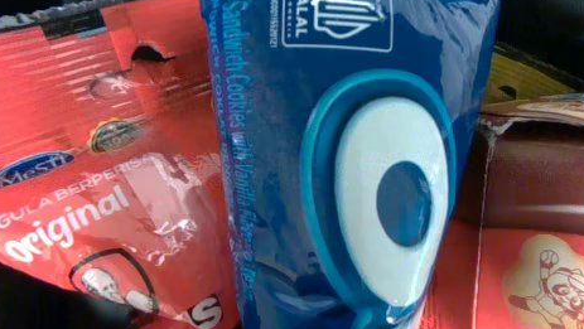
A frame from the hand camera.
Input: How much distance separates the camera from the spot at 23,57 (metres)? No need to be exact.
Output: Estimated at 0.08 meters.
Input: Depth estimate for the spot at 125,68, please. I need it in metres. No need to be exact.
Output: Approximately 0.09 meters.
Input: Let me check the distance from the spot at 513,214 to the spot at 121,212. I need it in metres. No need to be exact.
Output: My estimate is 0.07 meters.
